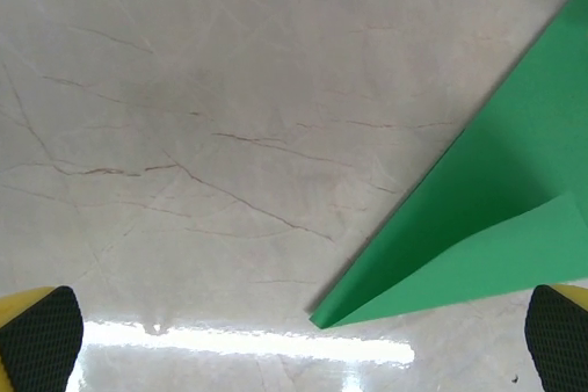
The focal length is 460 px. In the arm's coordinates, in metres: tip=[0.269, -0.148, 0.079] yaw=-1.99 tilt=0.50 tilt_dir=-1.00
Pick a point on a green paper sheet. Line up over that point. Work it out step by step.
Green paper sheet: pixel (558, 174)
Where the gripper would land: (247, 236)
Offset right in the picture ≈ 0.128 m
Offset up in the picture ≈ 0.015 m
Picture right, in the arm's axes = (cos(yaw), sin(yaw)) = (cos(-1.99), sin(-1.99)) = (-0.407, -0.913)
Picture up, in the arm's axes = (-sin(yaw), cos(yaw)) = (0.913, -0.407)
Move = offset right * picture right + offset up * picture up = 0.128 * (-0.407, -0.913) + 0.015 * (0.913, -0.407) = (-0.038, -0.123) m
Goal = tip + move = (0.269, -0.148) + (-0.038, -0.123) = (0.231, -0.271) m
Length of the move = sqrt((-0.038)^2 + (-0.123)^2) = 0.129 m
Lined up before moving (within 0.02 m)? 0.129 >= 0.02, so no
